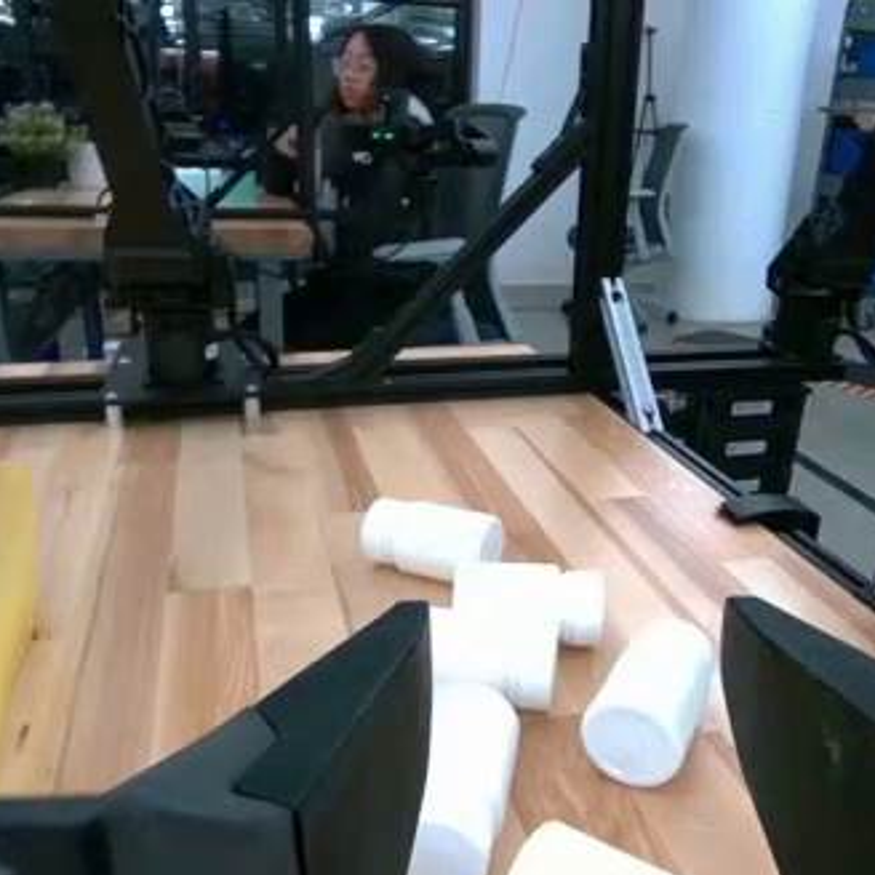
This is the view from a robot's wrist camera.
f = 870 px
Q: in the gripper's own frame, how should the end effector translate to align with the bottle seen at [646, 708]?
41 mm right / 133 mm down.
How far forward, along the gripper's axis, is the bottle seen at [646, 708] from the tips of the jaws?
181 mm.
